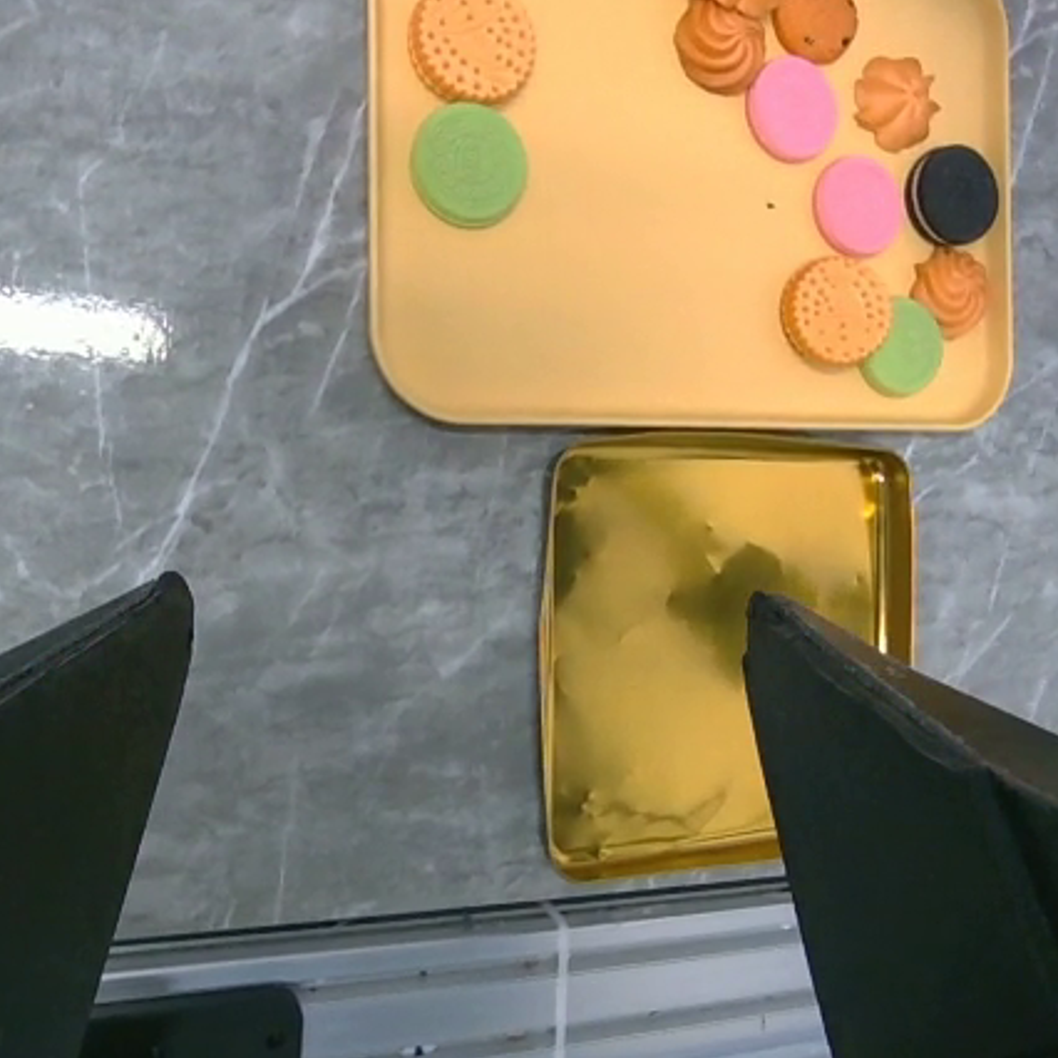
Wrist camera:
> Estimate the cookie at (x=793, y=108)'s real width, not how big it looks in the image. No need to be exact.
4 cm
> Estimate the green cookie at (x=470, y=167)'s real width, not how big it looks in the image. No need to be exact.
4 cm
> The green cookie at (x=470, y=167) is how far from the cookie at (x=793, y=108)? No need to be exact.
15 cm
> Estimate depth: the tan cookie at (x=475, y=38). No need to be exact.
36 cm
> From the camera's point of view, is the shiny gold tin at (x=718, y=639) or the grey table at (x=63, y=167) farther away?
The shiny gold tin
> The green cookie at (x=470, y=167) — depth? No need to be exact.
36 cm
